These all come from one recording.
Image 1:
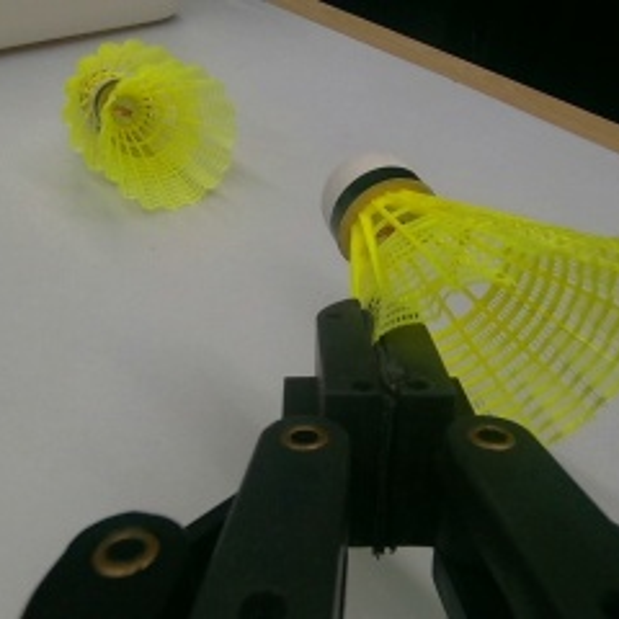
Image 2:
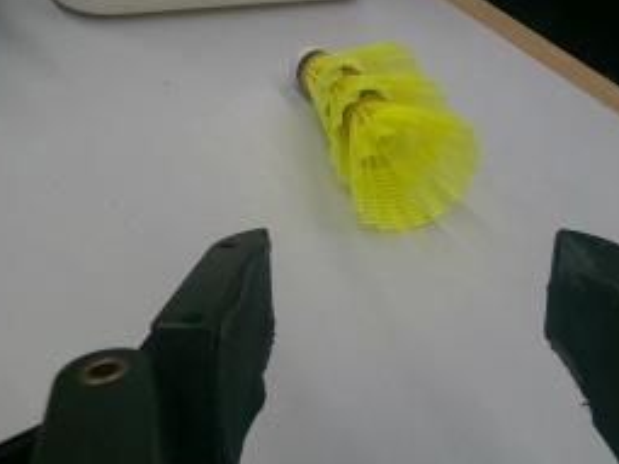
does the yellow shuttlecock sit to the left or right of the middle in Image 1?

left

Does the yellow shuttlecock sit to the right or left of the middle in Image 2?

right

